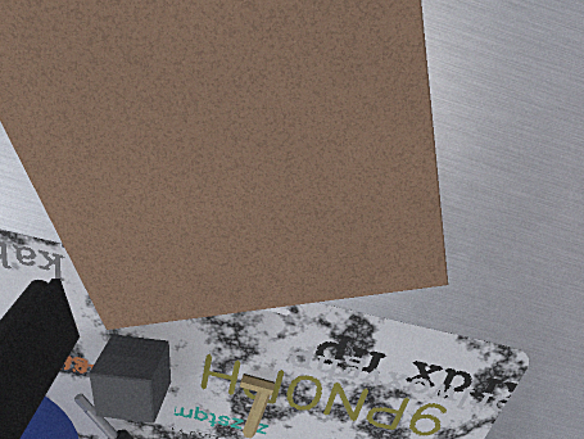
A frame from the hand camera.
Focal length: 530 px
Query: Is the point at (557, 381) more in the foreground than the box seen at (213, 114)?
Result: No
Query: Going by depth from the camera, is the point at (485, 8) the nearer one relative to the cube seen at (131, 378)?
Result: Yes
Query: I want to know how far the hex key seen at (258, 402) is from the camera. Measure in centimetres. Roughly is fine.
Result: Roughly 30 cm
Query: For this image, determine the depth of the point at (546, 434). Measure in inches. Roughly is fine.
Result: Roughly 12 in
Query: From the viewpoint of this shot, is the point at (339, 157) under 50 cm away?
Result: Yes
